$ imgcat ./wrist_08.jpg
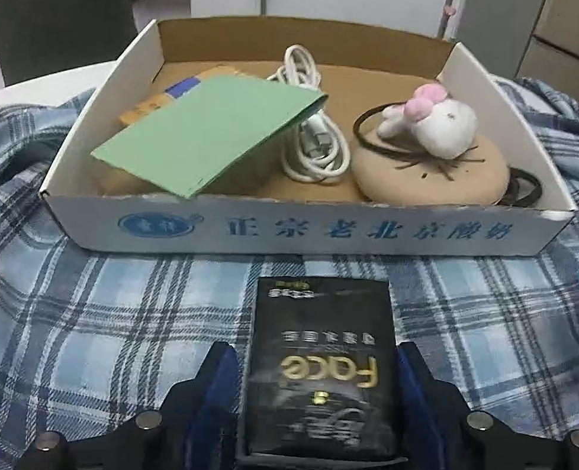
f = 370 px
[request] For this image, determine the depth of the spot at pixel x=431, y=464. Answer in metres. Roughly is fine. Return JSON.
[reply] {"value_m": 0.07}
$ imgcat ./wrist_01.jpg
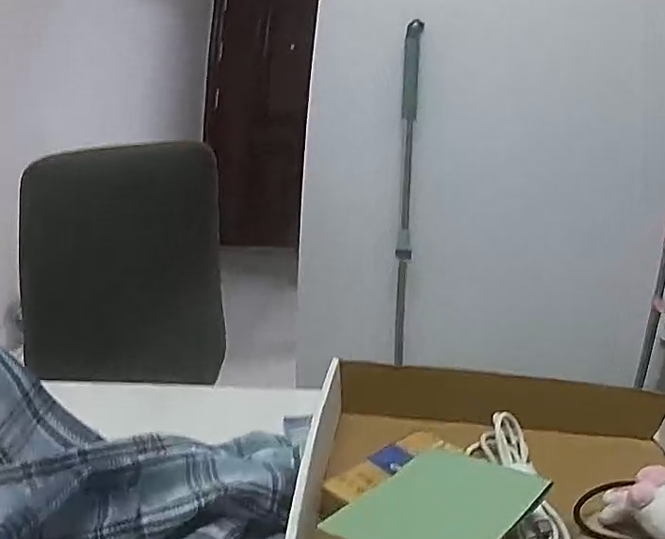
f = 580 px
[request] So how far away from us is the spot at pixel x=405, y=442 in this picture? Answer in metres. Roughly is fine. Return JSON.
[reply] {"value_m": 0.32}
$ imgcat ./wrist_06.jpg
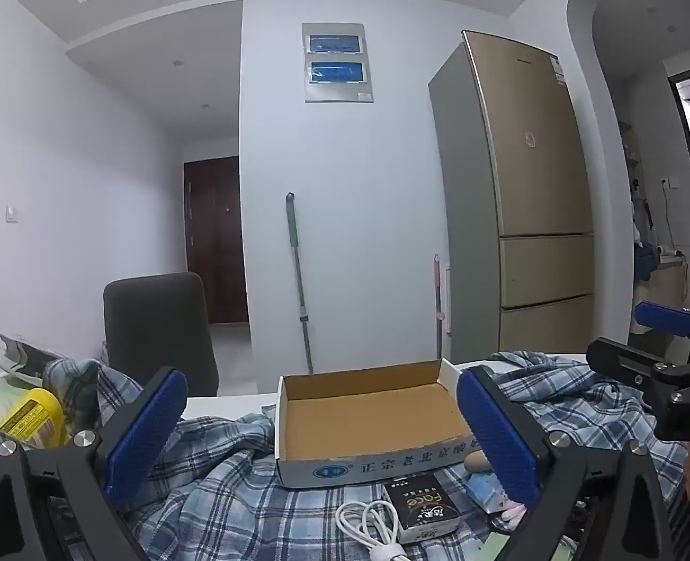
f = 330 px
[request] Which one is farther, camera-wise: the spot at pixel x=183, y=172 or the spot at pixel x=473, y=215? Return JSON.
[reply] {"value": "spot at pixel x=183, y=172"}
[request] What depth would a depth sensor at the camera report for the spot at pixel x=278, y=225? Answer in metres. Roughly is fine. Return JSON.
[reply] {"value_m": 1.42}
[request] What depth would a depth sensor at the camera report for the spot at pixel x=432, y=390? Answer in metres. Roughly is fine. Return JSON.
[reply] {"value_m": 0.45}
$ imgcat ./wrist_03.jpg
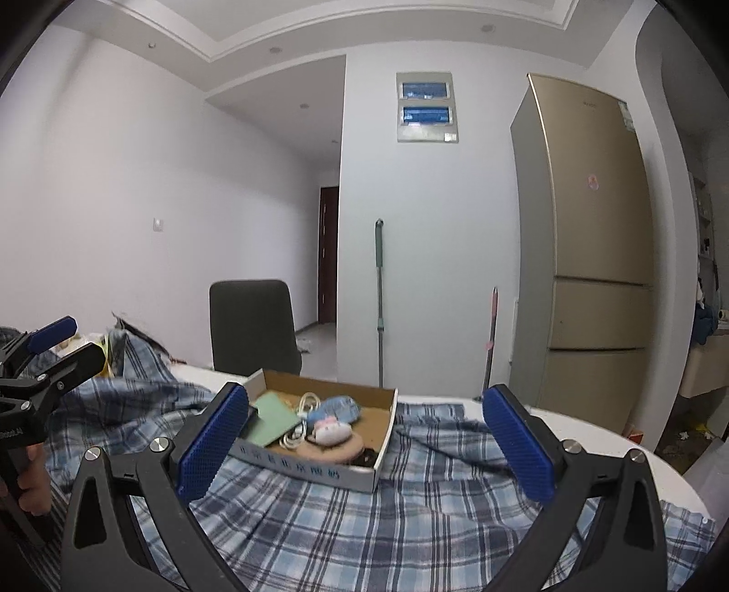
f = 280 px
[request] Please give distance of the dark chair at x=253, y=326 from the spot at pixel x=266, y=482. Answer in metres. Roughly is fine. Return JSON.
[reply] {"value_m": 0.92}
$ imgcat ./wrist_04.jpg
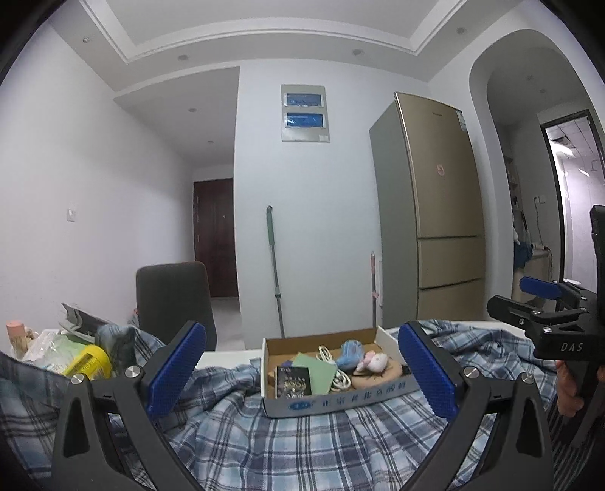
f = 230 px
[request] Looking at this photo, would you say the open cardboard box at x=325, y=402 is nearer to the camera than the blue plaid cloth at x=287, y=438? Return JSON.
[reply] {"value": false}
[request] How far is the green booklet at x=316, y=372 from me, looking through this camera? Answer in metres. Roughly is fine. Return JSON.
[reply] {"value_m": 0.33}
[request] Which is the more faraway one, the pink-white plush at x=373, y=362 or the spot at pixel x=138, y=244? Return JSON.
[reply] {"value": "spot at pixel x=138, y=244"}
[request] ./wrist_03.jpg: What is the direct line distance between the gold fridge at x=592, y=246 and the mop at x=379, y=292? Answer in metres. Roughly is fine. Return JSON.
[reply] {"value_m": 1.03}
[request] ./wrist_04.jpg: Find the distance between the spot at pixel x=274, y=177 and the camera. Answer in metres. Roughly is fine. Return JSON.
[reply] {"value_m": 1.43}
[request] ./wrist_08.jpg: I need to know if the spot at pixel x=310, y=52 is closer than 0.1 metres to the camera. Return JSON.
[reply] {"value": false}
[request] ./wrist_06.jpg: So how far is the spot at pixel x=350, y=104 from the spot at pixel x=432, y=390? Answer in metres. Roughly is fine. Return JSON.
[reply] {"value_m": 1.38}
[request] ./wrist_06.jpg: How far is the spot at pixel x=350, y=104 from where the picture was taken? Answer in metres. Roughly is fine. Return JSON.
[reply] {"value_m": 1.40}
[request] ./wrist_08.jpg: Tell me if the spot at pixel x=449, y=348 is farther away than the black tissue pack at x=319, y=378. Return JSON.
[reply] {"value": true}
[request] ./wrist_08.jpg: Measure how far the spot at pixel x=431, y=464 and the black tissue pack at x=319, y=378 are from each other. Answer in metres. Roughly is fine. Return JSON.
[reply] {"value_m": 0.04}
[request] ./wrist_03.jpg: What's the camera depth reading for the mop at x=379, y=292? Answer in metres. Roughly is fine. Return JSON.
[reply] {"value_m": 1.44}
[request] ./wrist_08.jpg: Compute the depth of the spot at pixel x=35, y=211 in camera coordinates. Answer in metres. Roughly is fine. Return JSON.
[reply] {"value_m": 0.16}
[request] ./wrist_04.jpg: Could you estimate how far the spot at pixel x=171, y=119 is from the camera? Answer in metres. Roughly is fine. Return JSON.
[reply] {"value_m": 2.03}
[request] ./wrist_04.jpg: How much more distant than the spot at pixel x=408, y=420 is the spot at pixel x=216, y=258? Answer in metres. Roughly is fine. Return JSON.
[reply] {"value_m": 3.66}
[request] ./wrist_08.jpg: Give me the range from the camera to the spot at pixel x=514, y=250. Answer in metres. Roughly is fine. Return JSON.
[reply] {"value_m": 0.16}
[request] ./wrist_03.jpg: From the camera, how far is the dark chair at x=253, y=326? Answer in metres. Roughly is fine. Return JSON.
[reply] {"value_m": 1.10}
